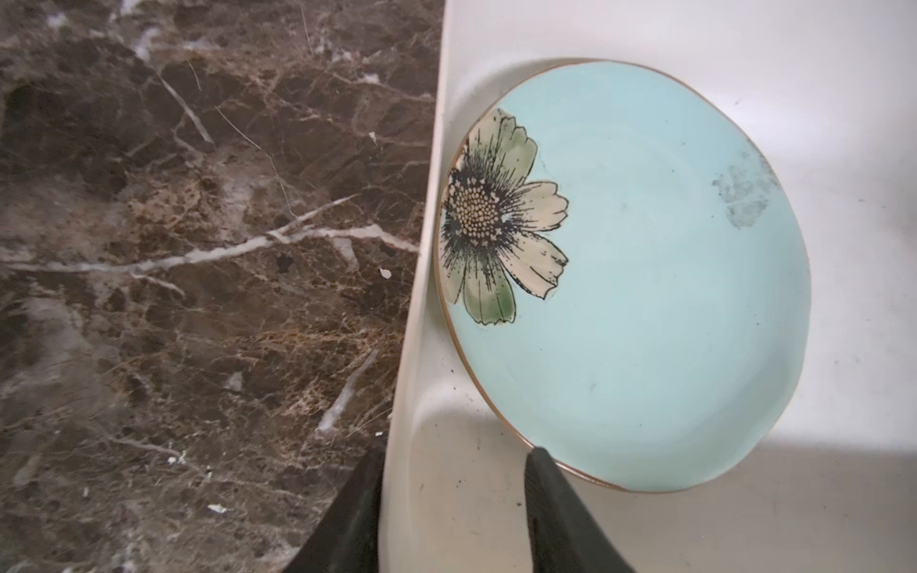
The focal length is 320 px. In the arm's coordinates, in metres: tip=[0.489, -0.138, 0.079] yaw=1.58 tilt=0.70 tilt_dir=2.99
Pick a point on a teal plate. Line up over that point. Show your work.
Teal plate: at (622, 269)
Where the gripper would land: (434, 430)
Error right in the image: about 0.098 m
Error up in the image: about 0.073 m
Image right, in the arm's axes = (cos(yaw), sin(yaw)) = (cos(1.58), sin(1.58)) = (-0.009, 1.000)
Image up, in the arm's axes = (-sin(yaw), cos(yaw)) = (-1.000, -0.009)
Move = error right * image right + error up * image up = 0.098 * (-0.009, 1.000) + 0.073 * (-1.000, -0.009) = (-0.074, 0.097) m
Target = tip + move = (0.489, -0.138) + (-0.074, 0.097) = (0.415, -0.041) m
Distance to move = sqrt((-0.074)^2 + 0.097^2) = 0.122 m
Lined up before moving (within 0.02 m)? 0.122 >= 0.02, so no
